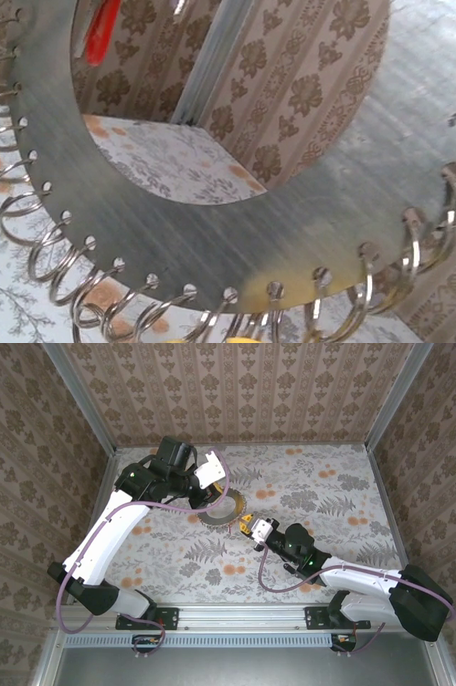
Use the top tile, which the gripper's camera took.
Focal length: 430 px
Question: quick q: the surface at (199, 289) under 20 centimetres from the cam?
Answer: yes

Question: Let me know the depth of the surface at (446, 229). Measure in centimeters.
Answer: about 8.7 centimetres

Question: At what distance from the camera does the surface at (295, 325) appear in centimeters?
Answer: about 46.3 centimetres

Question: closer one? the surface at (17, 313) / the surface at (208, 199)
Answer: the surface at (17, 313)

